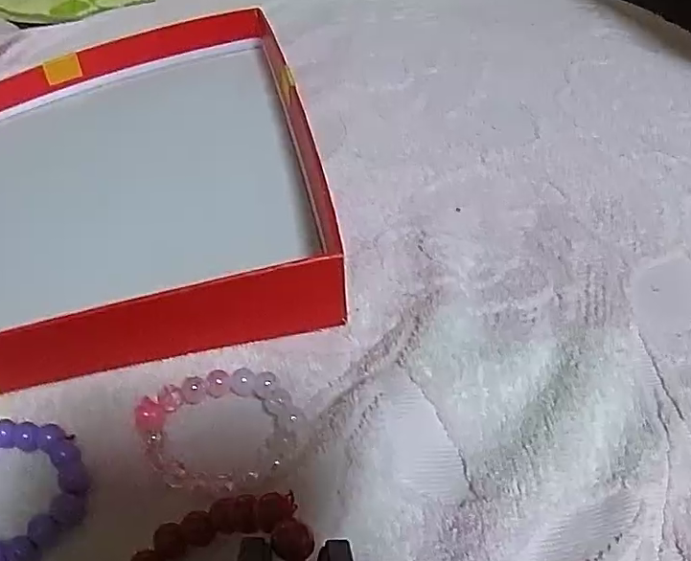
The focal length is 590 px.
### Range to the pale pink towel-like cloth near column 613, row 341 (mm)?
~186mm.

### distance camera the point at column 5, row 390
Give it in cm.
~17.7cm.

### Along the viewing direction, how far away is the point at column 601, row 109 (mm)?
~311mm.

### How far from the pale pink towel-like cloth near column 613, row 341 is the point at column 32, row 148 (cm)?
~31.2cm.

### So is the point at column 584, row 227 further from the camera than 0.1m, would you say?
Yes.

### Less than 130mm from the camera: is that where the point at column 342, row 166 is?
No.

